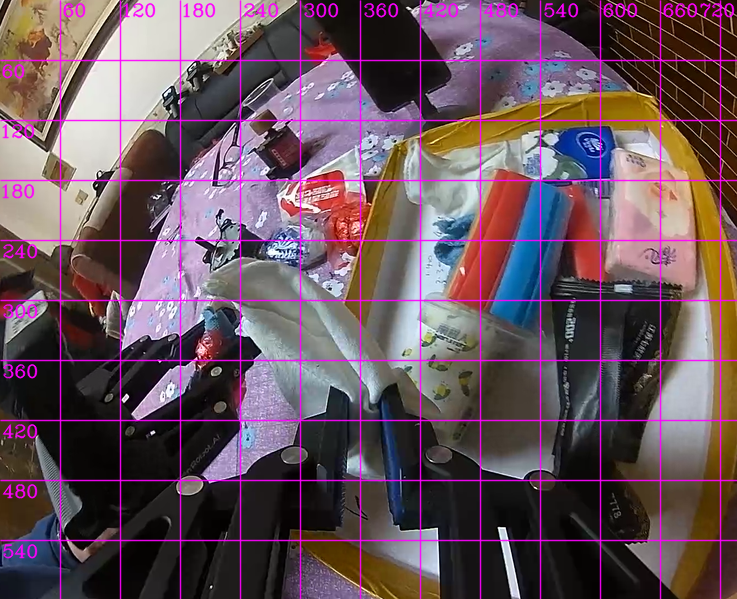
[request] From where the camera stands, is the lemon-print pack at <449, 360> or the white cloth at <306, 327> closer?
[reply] Going with the white cloth.
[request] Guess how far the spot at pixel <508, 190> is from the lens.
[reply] Looks like 165 millimeters.
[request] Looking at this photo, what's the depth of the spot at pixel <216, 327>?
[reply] Looks like 196 millimeters.
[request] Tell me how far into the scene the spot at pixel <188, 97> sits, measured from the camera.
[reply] 1376 millimeters, roughly.
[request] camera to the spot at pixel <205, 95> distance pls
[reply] Depth: 1323 millimeters.
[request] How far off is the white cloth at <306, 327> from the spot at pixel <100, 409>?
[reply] Straight line: 138 millimeters.
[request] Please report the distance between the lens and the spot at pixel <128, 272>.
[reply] I'd estimate 1323 millimeters.
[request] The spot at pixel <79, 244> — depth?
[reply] 1113 millimeters from the camera.
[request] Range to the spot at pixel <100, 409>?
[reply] 140 millimeters, roughly.
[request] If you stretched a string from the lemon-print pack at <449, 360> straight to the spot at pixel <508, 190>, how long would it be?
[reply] It comes to 98 millimeters.
